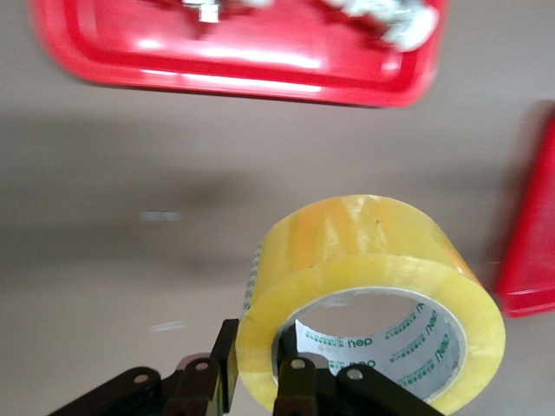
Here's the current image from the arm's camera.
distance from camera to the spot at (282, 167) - 355 millimeters.
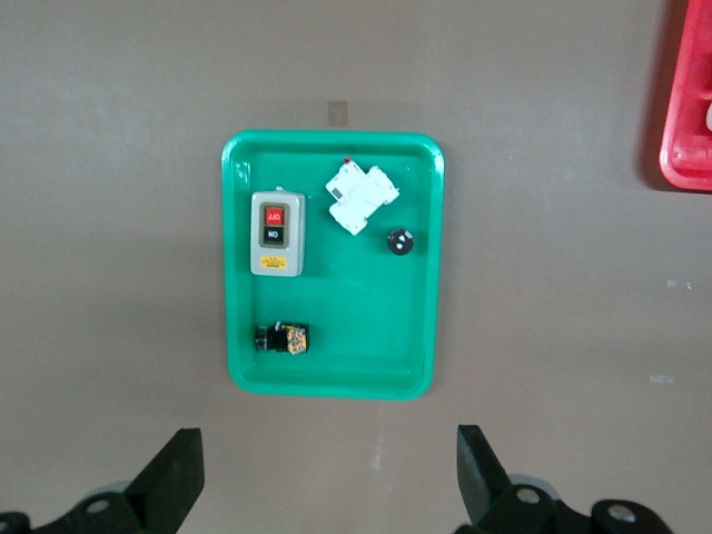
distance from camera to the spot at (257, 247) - 503 millimeters.
